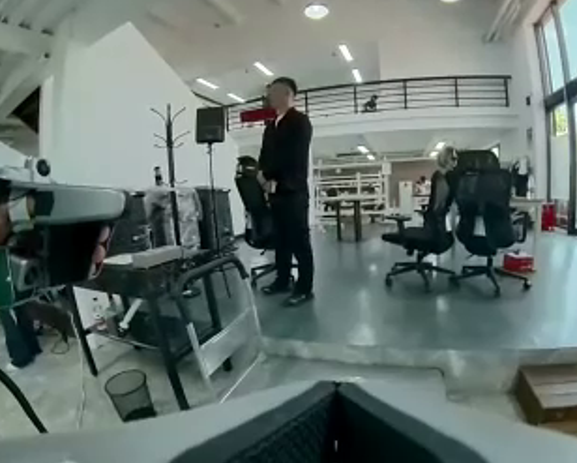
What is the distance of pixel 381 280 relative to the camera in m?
2.594

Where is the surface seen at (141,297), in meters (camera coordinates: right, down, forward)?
(-0.760, 0.326, 1.389)

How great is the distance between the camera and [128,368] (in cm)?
197.2

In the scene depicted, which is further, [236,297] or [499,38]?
[499,38]

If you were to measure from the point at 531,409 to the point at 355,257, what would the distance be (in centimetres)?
273.6

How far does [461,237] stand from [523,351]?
1098 millimetres

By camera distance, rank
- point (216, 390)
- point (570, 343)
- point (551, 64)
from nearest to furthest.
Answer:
point (570, 343)
point (216, 390)
point (551, 64)

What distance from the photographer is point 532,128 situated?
14.880 ft

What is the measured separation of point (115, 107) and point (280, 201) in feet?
7.376

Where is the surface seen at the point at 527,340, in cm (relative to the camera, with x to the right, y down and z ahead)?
(133.8, 62.1, 119.7)

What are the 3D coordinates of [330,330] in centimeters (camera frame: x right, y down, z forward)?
(25.8, 63.4, 172.6)

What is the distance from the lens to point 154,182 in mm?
3599

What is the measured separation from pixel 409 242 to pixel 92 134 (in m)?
3.148

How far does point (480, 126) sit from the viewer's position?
18.646 feet

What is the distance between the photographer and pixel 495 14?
4867 mm

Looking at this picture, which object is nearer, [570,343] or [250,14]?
[570,343]

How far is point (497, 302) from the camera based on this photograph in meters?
1.727

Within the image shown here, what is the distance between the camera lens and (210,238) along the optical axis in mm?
4135

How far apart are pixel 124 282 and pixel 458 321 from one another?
200.3 cm

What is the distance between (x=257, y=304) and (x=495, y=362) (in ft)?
5.768

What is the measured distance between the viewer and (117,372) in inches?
75.52

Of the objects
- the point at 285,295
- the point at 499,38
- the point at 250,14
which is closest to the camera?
the point at 285,295

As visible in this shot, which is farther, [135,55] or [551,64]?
[551,64]
